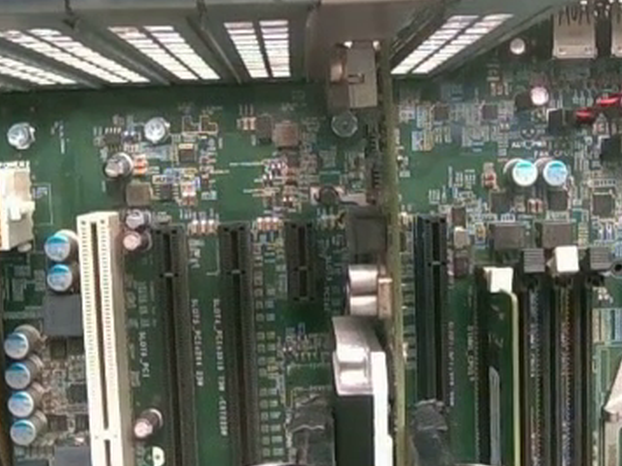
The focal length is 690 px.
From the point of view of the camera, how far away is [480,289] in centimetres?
21.9

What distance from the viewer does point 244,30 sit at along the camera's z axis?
0.423 feet

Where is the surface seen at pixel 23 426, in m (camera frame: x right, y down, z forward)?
(-0.088, 0.059, 0.216)

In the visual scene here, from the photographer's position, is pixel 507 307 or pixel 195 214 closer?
pixel 507 307

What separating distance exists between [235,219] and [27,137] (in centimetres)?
6.9

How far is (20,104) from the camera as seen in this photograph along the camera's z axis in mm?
214

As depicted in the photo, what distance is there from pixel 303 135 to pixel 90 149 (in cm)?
6.7

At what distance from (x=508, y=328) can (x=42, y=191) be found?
147mm

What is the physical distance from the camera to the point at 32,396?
0.710ft

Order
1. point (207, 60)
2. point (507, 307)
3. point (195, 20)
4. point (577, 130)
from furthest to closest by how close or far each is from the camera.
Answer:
point (577, 130)
point (507, 307)
point (207, 60)
point (195, 20)

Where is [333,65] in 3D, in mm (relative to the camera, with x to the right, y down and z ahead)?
(6, -41, 166)

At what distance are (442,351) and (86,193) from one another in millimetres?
123

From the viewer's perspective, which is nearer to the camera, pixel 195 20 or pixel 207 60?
pixel 195 20

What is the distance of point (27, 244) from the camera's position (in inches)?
8.54

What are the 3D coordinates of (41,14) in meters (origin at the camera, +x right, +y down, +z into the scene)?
(-0.043, -0.035, 0.108)

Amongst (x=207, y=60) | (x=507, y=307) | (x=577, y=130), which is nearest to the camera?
(x=207, y=60)

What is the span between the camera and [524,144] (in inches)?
8.58

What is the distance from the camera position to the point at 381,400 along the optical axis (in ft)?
0.46

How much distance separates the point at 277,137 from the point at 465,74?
6.3 centimetres

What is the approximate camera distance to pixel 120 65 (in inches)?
6.62

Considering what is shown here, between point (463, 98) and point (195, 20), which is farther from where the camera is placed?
point (463, 98)

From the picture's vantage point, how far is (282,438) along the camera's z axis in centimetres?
22.6

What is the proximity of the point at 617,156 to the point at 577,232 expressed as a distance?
2.7 cm
